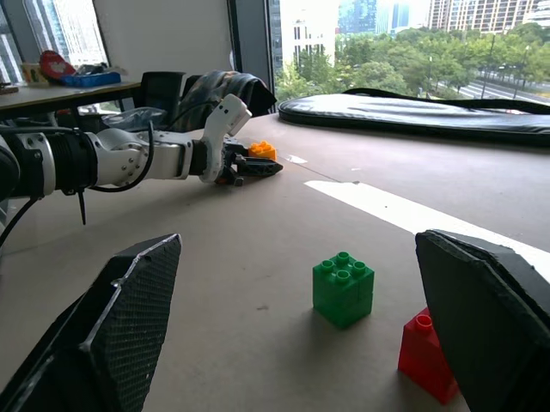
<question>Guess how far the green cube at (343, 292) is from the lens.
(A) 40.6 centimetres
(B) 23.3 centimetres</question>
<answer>(B) 23.3 centimetres</answer>
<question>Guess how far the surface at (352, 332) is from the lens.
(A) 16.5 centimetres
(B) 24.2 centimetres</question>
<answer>(B) 24.2 centimetres</answer>
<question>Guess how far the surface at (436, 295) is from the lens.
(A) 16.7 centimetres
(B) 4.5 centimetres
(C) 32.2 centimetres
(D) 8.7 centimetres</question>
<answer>(D) 8.7 centimetres</answer>
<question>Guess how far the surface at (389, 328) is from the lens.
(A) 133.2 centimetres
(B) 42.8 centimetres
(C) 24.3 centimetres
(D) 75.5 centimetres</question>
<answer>(C) 24.3 centimetres</answer>
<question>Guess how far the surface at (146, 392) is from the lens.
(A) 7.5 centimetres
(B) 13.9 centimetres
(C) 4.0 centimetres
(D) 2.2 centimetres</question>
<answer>(A) 7.5 centimetres</answer>
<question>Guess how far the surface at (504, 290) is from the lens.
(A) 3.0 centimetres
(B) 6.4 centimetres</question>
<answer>(B) 6.4 centimetres</answer>
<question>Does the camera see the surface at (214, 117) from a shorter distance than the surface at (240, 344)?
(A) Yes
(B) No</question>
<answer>(B) No</answer>
